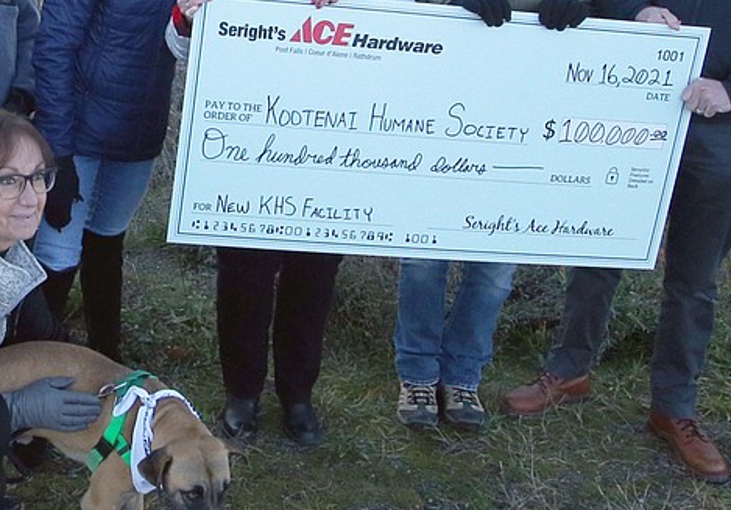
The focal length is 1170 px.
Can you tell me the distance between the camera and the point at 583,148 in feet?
13.1

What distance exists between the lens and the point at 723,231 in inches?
160

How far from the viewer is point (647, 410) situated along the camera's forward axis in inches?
180

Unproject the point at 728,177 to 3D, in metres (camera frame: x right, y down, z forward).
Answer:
(1.18, -0.27, 4.00)

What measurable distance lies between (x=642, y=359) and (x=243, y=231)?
1.98 metres

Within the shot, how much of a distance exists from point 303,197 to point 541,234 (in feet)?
2.79

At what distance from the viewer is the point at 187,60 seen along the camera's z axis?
3608 millimetres

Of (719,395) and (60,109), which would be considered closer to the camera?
(60,109)

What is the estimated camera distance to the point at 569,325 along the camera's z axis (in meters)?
4.50

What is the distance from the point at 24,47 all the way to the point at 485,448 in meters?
2.09

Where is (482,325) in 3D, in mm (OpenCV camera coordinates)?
(401, 239, 4263)

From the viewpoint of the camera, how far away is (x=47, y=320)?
3537 mm

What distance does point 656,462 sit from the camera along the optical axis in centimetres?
423

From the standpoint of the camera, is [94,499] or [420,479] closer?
[94,499]

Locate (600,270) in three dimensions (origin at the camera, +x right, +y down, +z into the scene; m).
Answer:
(0.84, 0.05, 4.40)

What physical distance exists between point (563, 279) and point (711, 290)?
4.56 feet

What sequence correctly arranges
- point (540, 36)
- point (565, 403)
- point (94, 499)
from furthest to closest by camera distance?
point (565, 403)
point (540, 36)
point (94, 499)

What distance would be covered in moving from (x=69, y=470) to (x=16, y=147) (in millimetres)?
1435

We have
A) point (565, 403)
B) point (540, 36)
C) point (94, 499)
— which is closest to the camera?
point (94, 499)

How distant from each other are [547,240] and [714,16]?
91 cm

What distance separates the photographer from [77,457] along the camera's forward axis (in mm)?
3273

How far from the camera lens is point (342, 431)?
4.22 metres
